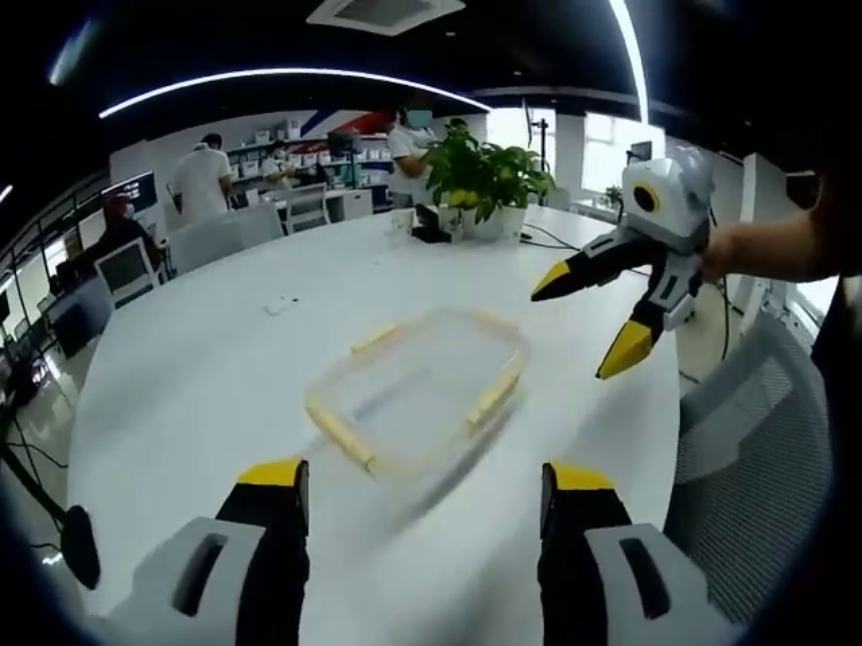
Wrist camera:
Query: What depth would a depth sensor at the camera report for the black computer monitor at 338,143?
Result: 381.9 centimeters from the camera.
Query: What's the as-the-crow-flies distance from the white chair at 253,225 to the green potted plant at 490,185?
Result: Close to 86.1 centimeters.
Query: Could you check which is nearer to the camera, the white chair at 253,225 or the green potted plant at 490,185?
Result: Closer: the green potted plant
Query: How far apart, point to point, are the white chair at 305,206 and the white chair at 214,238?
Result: Around 249.6 centimeters, point to point.
